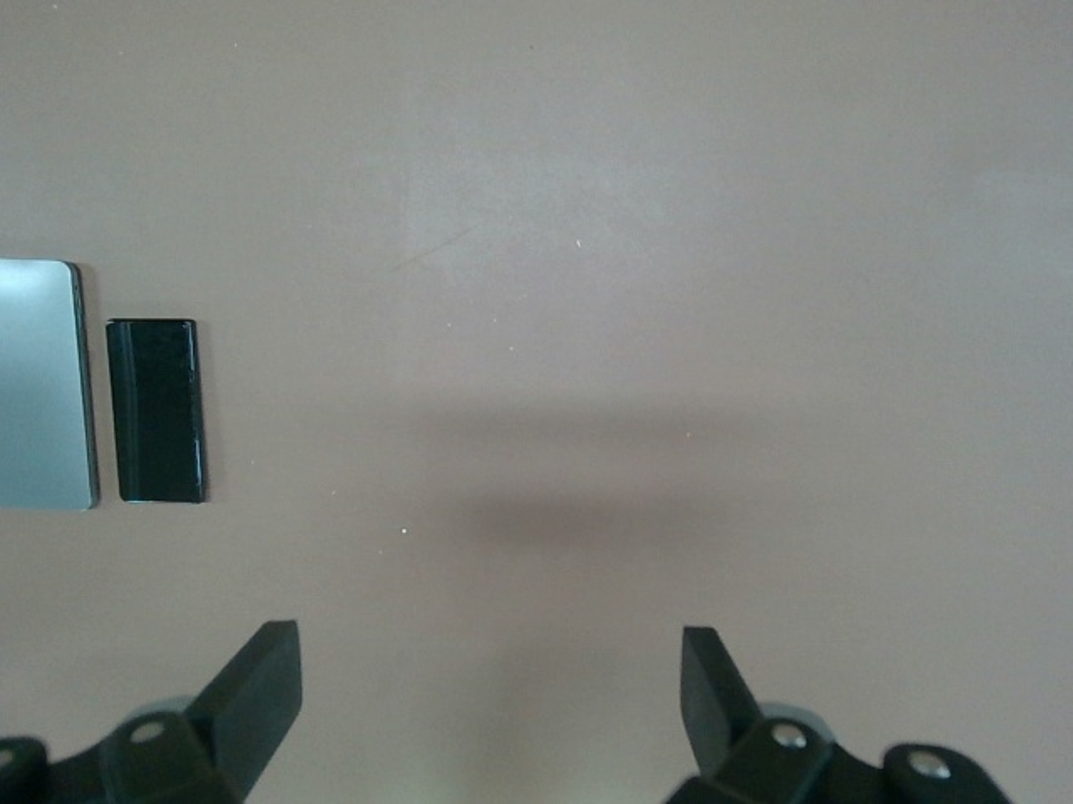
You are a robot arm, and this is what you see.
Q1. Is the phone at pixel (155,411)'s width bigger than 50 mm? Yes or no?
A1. yes

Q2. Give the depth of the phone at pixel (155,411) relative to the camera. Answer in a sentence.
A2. From the lens, the phone at pixel (155,411) is about 547 mm away.

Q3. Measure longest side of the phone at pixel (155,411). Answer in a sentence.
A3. Lengthwise, the phone at pixel (155,411) comes in at around 159 mm.

